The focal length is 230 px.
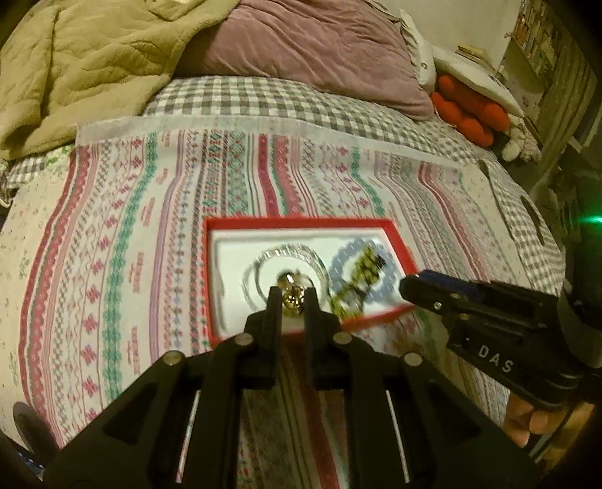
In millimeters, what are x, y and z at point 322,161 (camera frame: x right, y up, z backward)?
(46, 115, -338)

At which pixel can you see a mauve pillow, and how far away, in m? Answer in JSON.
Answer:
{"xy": [312, 49], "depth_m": 0.446}

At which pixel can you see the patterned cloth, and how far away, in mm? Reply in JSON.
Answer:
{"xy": [151, 226], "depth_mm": 201}

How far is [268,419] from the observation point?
0.136 m

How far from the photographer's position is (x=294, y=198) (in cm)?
27.3

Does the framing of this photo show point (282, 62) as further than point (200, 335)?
Yes

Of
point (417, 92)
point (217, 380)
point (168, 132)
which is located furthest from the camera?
point (417, 92)

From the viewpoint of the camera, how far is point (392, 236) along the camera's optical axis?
0.220 m

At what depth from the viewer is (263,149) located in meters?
0.310

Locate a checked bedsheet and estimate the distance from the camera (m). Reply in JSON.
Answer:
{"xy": [245, 98], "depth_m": 0.332}

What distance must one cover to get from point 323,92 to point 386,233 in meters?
0.471

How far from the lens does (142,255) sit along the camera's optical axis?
183 mm

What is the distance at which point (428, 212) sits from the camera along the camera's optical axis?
330 mm

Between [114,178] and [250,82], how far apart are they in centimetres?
31.3

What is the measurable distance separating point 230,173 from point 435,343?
1.067 ft

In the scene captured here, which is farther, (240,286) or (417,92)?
(417,92)

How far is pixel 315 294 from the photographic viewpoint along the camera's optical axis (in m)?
0.115

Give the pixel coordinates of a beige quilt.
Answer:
(75,68)

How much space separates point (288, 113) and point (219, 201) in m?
0.206

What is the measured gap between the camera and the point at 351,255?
20.1 centimetres

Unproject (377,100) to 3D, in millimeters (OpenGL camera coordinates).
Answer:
(246, 397, -552)
